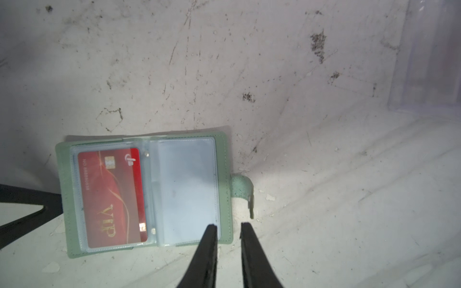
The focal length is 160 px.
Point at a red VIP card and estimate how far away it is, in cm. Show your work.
Location: (111, 180)
Endpoints: (108, 150), (117, 245)
Span in the image = sqrt((117 - 108)^2 + (245 - 150)^2) = 95 px
Physical span ≈ 8.9 cm
Distance from the camera = focal length * physical span / span in the image = 160 * 8.9 / 95 = 15.0 cm
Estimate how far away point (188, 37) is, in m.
0.155
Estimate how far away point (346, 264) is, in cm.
17.4
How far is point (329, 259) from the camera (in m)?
0.173
